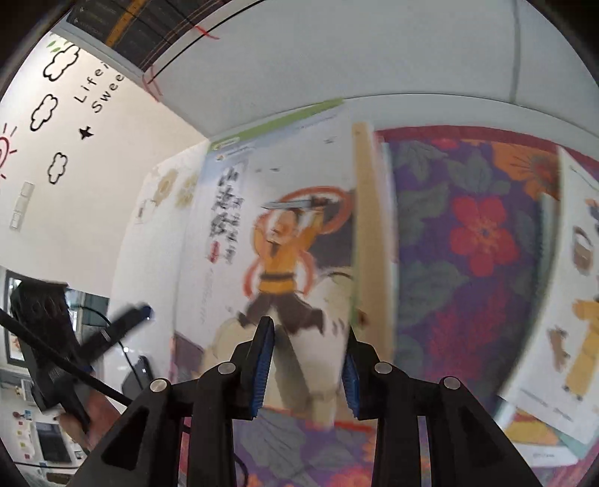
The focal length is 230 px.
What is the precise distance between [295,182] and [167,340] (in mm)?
249

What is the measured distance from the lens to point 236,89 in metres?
0.23

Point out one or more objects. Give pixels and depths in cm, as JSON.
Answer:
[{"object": "picture book", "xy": [277, 239], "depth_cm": 14.0}]

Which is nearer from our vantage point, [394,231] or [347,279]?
[347,279]

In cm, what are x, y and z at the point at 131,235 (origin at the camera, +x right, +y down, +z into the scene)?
(-37.2, -6.2, 40.3)

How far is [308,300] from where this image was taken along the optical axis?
120 mm

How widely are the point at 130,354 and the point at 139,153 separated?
125.1cm

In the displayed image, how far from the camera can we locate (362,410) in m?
0.07

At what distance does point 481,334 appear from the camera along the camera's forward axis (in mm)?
108

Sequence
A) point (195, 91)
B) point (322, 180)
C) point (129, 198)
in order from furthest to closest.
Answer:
point (129, 198)
point (195, 91)
point (322, 180)

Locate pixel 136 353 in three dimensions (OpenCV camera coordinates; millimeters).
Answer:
(-269, 145, 286)

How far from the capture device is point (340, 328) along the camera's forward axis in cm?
10.7

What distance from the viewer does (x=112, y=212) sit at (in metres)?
0.95

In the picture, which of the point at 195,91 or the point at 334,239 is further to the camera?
the point at 195,91

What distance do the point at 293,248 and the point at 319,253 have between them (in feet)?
0.06

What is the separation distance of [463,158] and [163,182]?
0.48m

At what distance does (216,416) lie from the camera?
5.2 cm

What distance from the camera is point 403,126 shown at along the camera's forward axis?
17.8 centimetres
